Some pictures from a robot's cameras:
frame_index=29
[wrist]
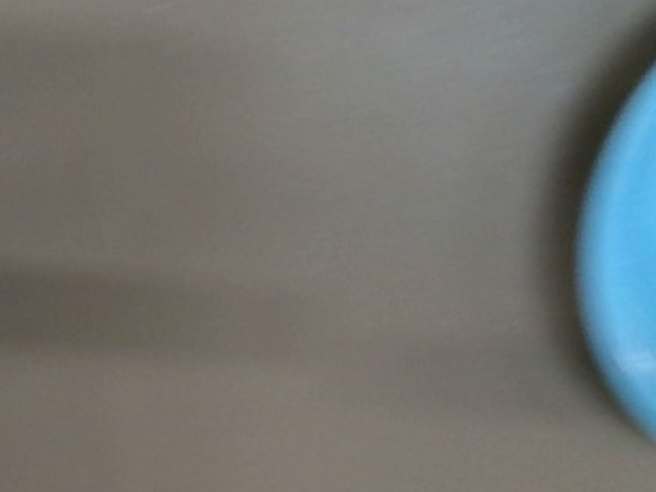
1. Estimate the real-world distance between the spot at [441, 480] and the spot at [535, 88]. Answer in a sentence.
I get 6.1 inches.
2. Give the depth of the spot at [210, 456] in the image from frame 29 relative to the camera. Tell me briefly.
About 12.8 inches.
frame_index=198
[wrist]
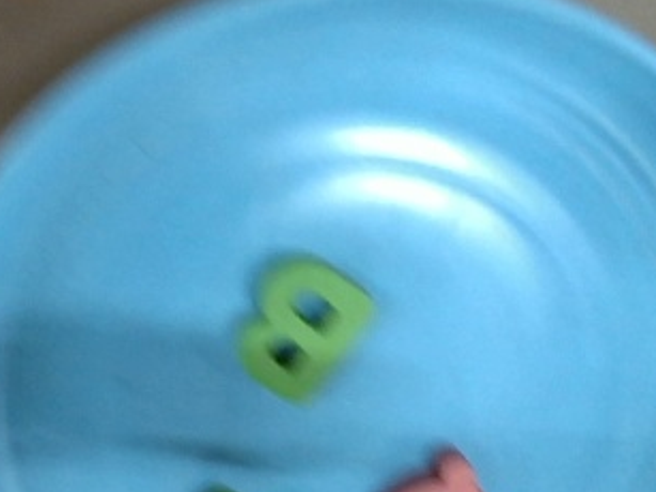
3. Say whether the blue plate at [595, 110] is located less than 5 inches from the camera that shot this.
No.
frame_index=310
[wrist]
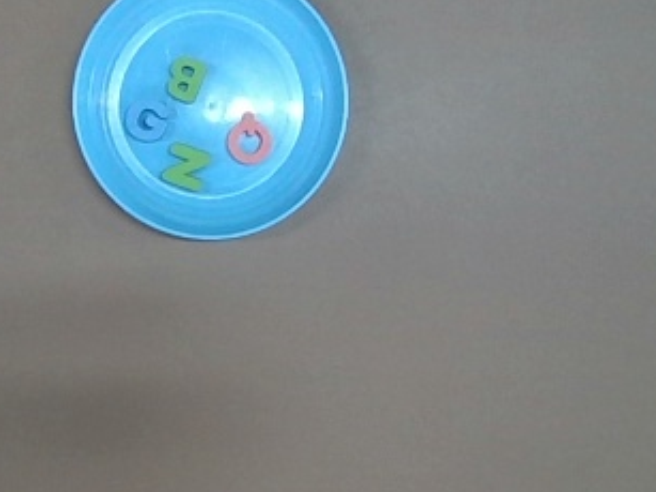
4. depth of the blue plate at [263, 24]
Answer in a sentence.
The depth is 23.7 inches.
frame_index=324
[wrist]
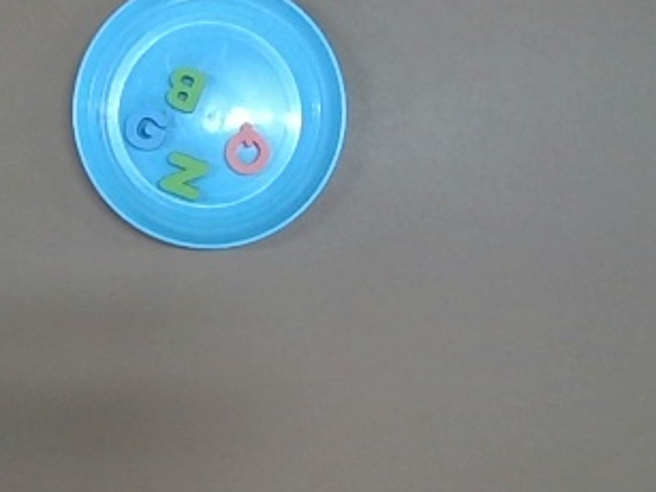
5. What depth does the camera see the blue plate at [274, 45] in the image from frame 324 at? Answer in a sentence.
It's about 24.1 inches away.
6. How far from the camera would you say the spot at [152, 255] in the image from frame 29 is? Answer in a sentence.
Its depth is about 11.9 inches.
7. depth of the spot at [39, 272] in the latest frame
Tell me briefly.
Maybe 23.9 inches.
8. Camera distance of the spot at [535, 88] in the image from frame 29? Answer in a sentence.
It's 12.1 inches away.
